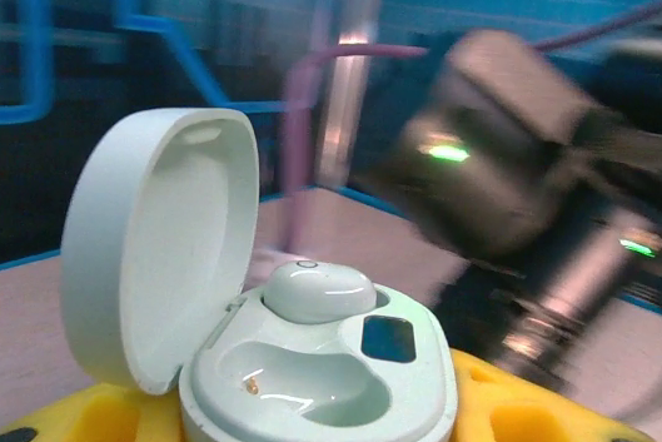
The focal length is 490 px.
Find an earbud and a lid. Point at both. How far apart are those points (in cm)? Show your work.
Earbud: at (304, 292), depth: about 8.2 cm
Lid: at (157, 243), depth: about 7.5 cm
Gap across the image: about 2.4 cm
Depth gap = 8.2 - 7.5 = 0.7 cm
Straight-line distance = sqrt(gap across the image^2 + depth gap^2) = sqrt(2.4^2 + 0.7^2) = 2.5 cm
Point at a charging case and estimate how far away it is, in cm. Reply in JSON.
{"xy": [332, 412], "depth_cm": 6.5}
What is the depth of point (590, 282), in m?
0.178
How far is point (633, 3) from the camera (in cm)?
64.8
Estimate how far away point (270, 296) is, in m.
0.085
